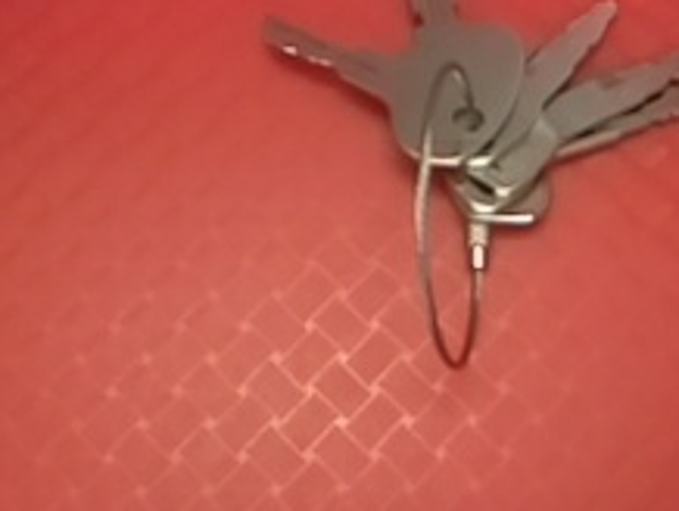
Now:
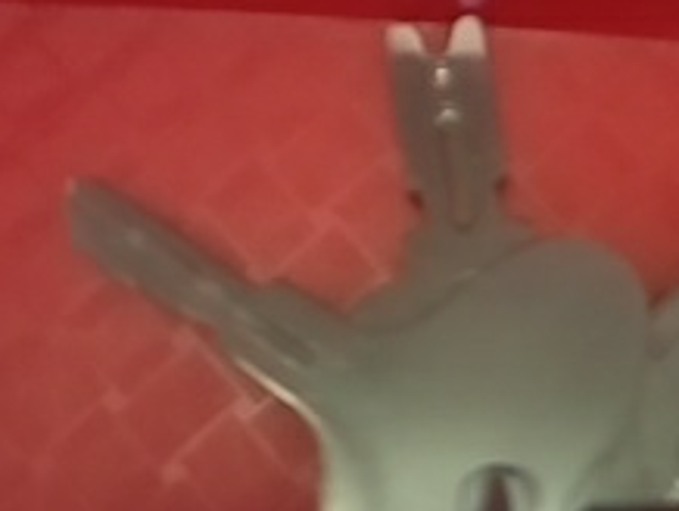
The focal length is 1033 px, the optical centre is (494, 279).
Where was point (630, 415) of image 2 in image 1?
[518, 94]
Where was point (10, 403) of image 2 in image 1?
[232, 121]
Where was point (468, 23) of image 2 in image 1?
out of view
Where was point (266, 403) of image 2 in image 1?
[352, 114]
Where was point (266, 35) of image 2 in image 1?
out of view
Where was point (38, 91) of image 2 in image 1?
out of view
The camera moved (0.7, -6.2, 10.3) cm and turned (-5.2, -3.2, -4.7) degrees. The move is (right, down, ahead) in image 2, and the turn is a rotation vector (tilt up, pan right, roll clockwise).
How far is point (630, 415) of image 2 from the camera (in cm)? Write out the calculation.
In image 1: (518, 94)
Lens distortion: small
With the camera's turn undone = (518, 94) rotated by (5.2, 3.2, 4.7) degrees = (596, 0)
Parallax in y = 0 - 415 = -415 px
Pixels from centre = 0 - 279 = -279 px
Depth = (focal length * move down - pixels from centre * move ahead) / parallax = (1033 * (-6.2) - (-279) * 10.3) / (-415) = (-6404.6 - (-2873.7)) / (-415) = -3530.9 / (-415) = 8.5 cm
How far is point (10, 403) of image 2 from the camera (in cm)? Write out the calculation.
In image 1: (232, 121)
Lens distortion: too large to triangulate
Estimated depth ~ 9.0 cm
